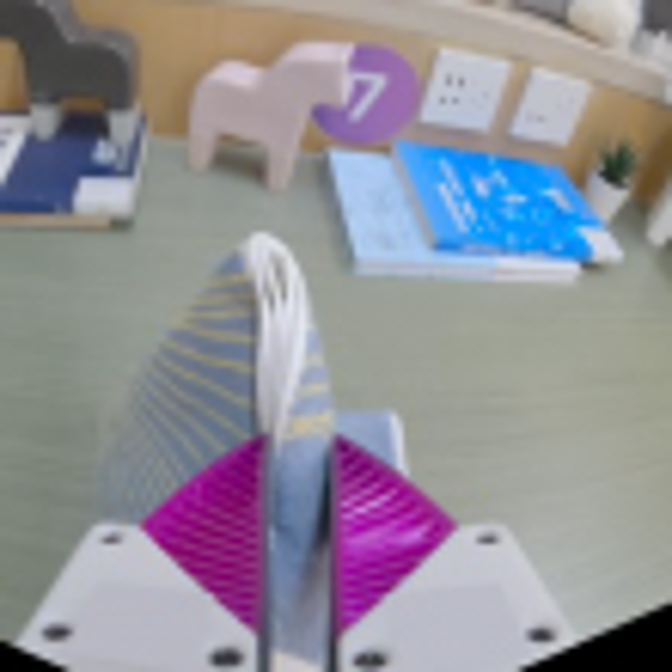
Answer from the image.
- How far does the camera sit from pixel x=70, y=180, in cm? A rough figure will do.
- 40 centimetres
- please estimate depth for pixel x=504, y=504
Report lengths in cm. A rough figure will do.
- 34 centimetres
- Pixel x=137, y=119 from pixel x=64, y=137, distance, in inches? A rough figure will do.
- 3 inches
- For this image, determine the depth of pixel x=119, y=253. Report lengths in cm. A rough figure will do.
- 41 centimetres
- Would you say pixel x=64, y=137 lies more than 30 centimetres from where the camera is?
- yes
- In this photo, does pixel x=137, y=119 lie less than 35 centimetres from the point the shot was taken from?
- no
